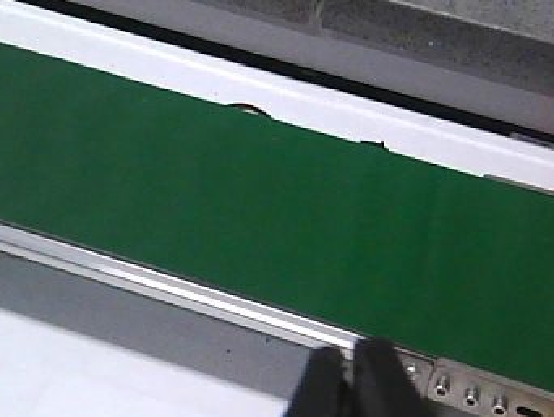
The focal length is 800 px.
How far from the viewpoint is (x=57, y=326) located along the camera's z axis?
0.47 m

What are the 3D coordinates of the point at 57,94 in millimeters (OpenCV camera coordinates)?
(-138, -72, 520)

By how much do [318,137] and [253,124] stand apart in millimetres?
42

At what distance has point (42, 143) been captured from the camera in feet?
1.58

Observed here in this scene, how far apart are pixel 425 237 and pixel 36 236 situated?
0.21 metres

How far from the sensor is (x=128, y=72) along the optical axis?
2.210ft

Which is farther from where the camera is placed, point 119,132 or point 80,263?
point 119,132

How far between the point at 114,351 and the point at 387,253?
16.4 centimetres

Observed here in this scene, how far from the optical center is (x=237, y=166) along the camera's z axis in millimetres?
478

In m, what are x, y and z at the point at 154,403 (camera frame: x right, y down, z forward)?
(-0.065, 0.104, 0.438)

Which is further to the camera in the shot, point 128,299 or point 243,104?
point 243,104

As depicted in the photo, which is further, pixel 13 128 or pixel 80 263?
pixel 13 128

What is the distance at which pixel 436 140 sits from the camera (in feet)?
2.08

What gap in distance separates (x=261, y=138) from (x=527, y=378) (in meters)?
0.22

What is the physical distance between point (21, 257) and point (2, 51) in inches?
7.30

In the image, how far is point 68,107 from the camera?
1.676ft

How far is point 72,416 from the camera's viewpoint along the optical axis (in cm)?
43.0

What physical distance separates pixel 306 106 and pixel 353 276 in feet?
0.88

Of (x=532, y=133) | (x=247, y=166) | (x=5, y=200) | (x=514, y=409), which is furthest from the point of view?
(x=532, y=133)

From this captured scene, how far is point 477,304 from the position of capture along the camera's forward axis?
0.41 m

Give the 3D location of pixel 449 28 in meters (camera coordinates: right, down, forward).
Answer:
(0.132, -0.138, 0.600)

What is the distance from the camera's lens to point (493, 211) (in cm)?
46.2

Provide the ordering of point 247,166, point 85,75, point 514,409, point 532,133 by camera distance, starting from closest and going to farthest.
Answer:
1. point 514,409
2. point 247,166
3. point 85,75
4. point 532,133
